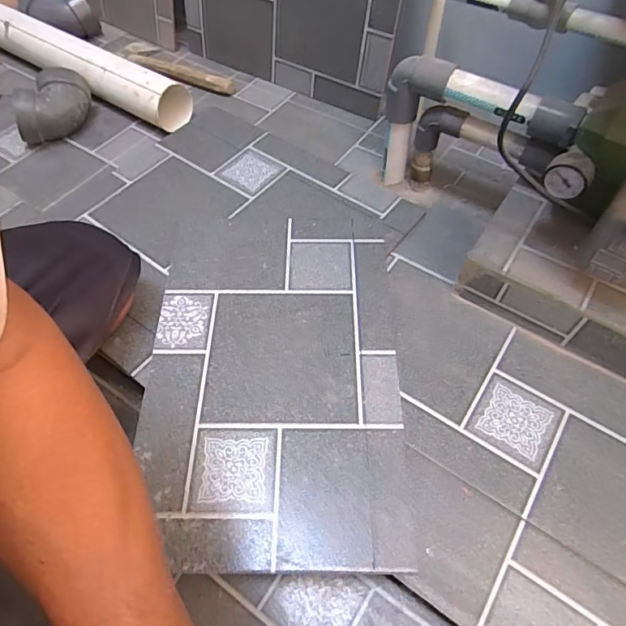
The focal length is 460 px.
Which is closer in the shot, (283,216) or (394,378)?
(394,378)

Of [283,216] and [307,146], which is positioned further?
[307,146]

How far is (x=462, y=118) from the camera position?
670 millimetres

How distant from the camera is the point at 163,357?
605mm

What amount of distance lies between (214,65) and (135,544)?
1.03 meters

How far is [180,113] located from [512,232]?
2.079ft

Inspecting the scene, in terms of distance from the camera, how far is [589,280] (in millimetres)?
587

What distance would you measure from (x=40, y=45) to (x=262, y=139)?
504 millimetres

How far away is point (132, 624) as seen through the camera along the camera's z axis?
237 mm

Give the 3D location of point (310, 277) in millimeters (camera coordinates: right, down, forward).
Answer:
(-4, -52, 673)

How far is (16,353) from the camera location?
226mm

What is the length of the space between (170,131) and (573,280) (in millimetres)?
739

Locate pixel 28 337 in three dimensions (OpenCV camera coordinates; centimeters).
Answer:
(-14.4, 1.3, 23.2)

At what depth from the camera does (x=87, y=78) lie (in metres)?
0.89

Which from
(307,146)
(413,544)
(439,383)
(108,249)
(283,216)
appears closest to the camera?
(413,544)

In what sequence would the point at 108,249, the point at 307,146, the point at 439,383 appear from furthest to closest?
1. the point at 307,146
2. the point at 439,383
3. the point at 108,249

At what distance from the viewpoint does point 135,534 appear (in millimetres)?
251

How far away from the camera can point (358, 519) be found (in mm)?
497

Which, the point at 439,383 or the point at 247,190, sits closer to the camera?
the point at 439,383

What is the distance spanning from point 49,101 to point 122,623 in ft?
2.91

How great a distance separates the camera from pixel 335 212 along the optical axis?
2.457 ft

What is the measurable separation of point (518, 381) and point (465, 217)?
30.0cm

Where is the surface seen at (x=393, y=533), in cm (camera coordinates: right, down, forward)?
(8.6, 23.5, 48.8)
